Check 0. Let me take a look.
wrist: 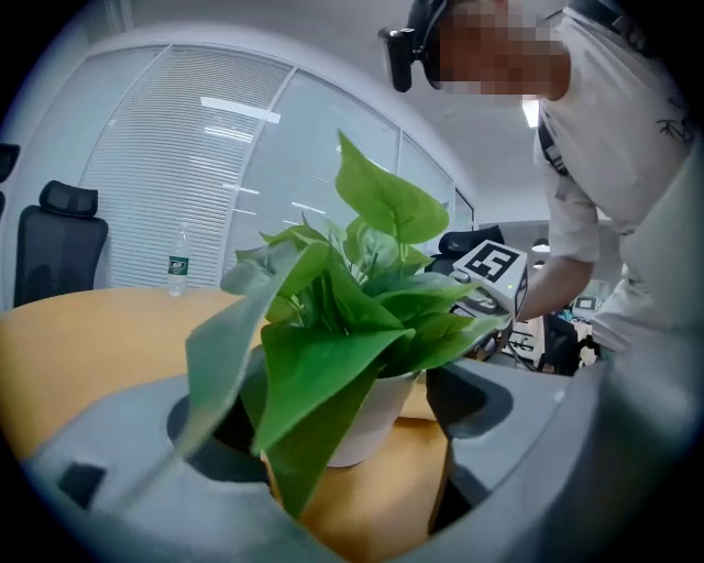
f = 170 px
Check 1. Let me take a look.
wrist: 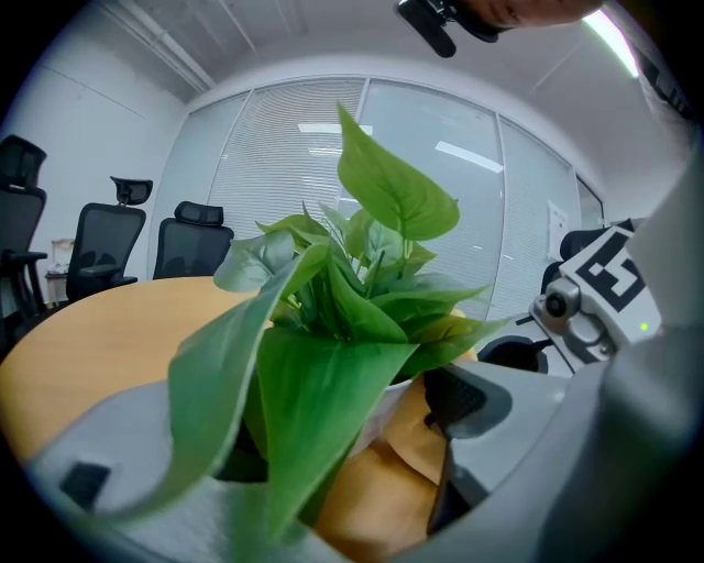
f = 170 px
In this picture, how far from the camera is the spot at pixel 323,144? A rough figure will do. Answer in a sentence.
The camera is separated from the spot at pixel 323,144 by 96 cm.

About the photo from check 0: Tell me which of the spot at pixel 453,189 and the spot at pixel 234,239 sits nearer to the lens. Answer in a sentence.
Of the spot at pixel 453,189 and the spot at pixel 234,239, the camera is closer to the spot at pixel 234,239.

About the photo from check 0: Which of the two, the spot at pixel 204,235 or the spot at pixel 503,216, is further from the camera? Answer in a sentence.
Between the spot at pixel 204,235 and the spot at pixel 503,216, the greater distance from the camera belongs to the spot at pixel 503,216.

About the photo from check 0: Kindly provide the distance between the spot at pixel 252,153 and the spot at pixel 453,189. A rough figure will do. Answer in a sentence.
A string stretched from the spot at pixel 252,153 to the spot at pixel 453,189 would measure 253 cm.

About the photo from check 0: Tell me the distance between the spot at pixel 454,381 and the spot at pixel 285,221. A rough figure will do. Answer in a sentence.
A string stretched from the spot at pixel 454,381 to the spot at pixel 285,221 would measure 102 cm.

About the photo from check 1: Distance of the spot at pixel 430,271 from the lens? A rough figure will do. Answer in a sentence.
The spot at pixel 430,271 lies at roughly 96 cm from the camera.

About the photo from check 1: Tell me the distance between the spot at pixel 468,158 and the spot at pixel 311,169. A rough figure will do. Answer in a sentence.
The real-world distance between the spot at pixel 468,158 and the spot at pixel 311,169 is approximately 110 cm.

